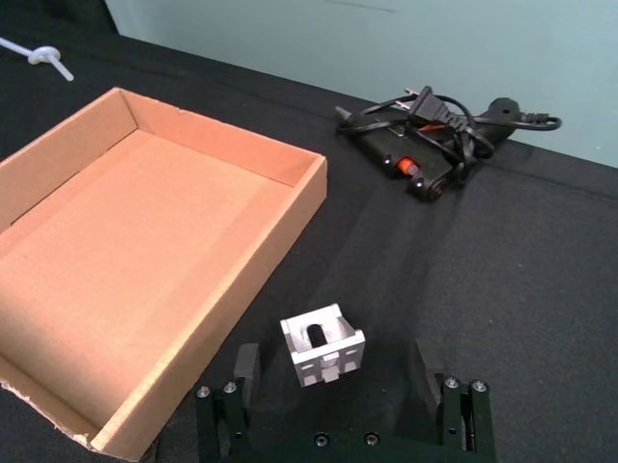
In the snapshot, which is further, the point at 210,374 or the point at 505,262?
the point at 505,262

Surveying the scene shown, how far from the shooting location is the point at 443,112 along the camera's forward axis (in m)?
0.275

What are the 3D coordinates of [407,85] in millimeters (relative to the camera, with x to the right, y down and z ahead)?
(171, -255, 656)

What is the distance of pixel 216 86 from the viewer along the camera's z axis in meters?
0.386

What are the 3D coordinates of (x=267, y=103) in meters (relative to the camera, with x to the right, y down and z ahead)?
(-0.039, -0.124, 0.365)

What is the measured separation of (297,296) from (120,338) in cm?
10.8

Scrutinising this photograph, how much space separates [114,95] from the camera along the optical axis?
1.038ft

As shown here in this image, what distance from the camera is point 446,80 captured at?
2.026 feet

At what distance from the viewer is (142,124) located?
0.339 meters

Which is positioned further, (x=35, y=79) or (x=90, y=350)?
(x=35, y=79)

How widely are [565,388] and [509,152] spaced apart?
0.188m

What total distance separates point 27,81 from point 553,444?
0.550 meters

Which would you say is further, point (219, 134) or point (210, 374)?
point (219, 134)

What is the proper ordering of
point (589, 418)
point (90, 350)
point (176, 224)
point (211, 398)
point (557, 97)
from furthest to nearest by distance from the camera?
point (557, 97) > point (176, 224) > point (90, 350) > point (589, 418) > point (211, 398)

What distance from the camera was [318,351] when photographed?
0.574 feet

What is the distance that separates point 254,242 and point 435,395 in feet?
0.399

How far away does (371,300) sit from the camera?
23.5cm

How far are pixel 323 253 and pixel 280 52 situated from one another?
0.596 meters

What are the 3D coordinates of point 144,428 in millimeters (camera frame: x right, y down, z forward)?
(-77, 92, 176)

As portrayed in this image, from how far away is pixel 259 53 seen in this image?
2.473ft

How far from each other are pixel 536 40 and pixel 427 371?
22.05 inches

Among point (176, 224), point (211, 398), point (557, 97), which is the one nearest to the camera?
point (211, 398)

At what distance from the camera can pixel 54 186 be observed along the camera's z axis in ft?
0.978
